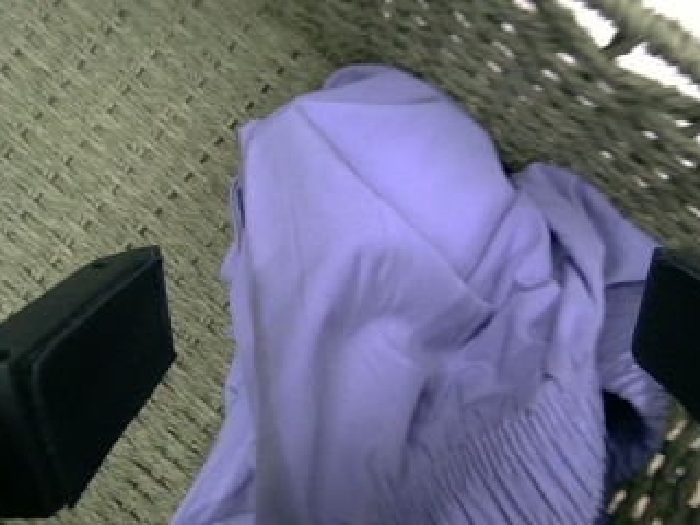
In camera coordinates, the purple garment at x=399, y=307 has a depth of 12cm.
From the lens, the spot at x=554, y=132 is about 14cm away.
Measured in 3D, the distance from the purple garment at x=399, y=307 to the spot at x=184, y=355 is 13cm.
The camera is separated from the spot at x=609, y=97 by 11cm.
